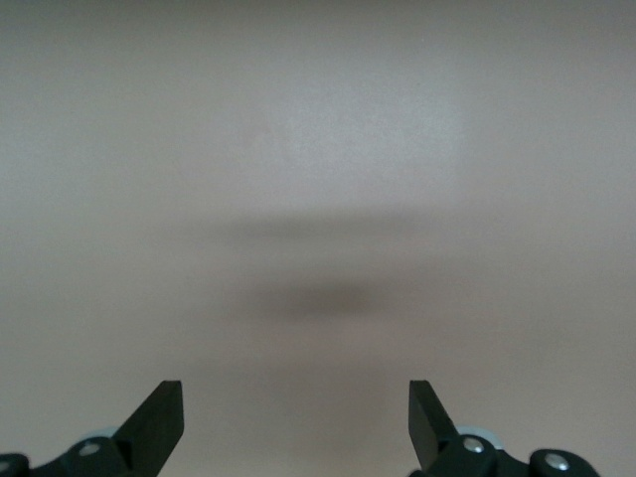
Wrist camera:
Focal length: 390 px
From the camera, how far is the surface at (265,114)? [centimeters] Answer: around 44.1 centimeters
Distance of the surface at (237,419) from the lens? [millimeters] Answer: around 514 millimeters
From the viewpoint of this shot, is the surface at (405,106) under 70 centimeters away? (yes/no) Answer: yes
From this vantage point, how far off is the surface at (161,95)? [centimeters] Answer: around 43.4 centimeters
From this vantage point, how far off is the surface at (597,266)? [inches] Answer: around 18.0 inches
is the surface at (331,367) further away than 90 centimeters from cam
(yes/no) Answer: no
